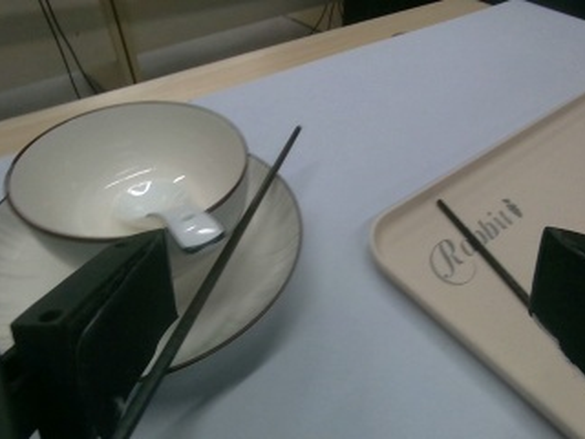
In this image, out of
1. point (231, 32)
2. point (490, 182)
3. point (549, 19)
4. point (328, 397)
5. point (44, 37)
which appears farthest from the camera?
point (231, 32)

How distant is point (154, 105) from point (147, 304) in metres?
0.195

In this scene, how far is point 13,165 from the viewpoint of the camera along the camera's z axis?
0.205m

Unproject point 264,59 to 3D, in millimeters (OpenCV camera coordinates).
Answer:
(-36, -204, 507)

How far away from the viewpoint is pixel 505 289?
23.7cm

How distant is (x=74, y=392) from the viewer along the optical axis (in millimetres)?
60

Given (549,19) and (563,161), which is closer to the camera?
(563,161)

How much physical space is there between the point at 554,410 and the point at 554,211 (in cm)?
15.8

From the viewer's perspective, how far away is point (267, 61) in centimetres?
50.5

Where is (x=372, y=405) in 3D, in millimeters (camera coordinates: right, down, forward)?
(39, 91, 193)

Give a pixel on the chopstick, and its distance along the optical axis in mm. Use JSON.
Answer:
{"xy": [216, 275], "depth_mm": 203}

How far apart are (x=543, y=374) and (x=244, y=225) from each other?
0.179 metres

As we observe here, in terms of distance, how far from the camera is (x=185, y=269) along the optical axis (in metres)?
0.205

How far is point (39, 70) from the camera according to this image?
125.8cm

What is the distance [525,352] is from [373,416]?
0.093 m

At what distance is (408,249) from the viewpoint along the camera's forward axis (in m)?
0.259

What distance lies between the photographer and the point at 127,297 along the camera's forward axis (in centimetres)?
7.4

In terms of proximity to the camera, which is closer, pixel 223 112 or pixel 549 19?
pixel 223 112

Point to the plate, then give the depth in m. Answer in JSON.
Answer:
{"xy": [276, 247], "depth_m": 0.242}
